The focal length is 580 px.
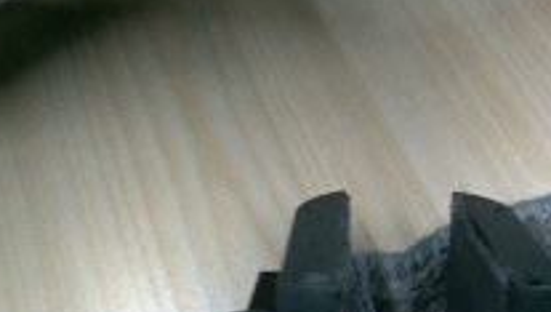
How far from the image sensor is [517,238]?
7.7cm

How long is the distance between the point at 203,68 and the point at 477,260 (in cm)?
8.6

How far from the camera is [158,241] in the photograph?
0.12m

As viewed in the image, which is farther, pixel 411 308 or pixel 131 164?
pixel 131 164

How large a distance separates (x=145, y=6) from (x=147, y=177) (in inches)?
1.89

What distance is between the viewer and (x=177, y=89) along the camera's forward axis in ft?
0.46

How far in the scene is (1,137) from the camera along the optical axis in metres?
0.14

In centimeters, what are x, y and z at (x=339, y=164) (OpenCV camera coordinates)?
(1.4, 0.2, 12.6)

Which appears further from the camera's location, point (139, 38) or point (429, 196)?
point (139, 38)

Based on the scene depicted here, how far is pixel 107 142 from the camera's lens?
0.445ft

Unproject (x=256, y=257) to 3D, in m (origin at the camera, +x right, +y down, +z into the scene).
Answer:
(-0.004, 0.021, 0.118)

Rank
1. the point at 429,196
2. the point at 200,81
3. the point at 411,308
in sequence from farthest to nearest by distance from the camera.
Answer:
the point at 200,81
the point at 429,196
the point at 411,308

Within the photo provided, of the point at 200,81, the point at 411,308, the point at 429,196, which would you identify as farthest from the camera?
the point at 200,81

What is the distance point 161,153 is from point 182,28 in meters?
0.04

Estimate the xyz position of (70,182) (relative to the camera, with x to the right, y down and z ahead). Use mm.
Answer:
(-44, 6, 132)

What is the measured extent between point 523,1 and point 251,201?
8.4 cm

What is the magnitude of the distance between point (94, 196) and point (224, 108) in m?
0.03

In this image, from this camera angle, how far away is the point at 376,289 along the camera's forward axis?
0.11m

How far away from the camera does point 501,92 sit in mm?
129

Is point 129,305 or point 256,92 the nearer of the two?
point 129,305

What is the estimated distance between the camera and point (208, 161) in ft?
0.43

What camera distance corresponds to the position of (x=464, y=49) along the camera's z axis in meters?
0.14
